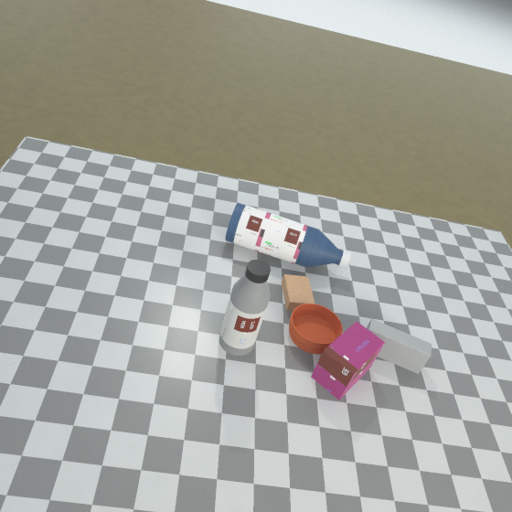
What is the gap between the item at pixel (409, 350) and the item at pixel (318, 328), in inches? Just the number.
1.3
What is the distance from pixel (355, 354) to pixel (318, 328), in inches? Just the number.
4.1
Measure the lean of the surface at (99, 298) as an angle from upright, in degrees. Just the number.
90
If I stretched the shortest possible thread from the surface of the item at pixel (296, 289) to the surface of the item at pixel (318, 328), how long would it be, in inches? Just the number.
0.3
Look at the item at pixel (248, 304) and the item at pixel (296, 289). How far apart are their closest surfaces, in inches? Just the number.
3.2
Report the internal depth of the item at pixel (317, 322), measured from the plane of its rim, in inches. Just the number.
0.9
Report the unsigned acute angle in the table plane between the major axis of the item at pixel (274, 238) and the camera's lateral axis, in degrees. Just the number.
14
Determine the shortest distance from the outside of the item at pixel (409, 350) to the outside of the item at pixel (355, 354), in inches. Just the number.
0.7
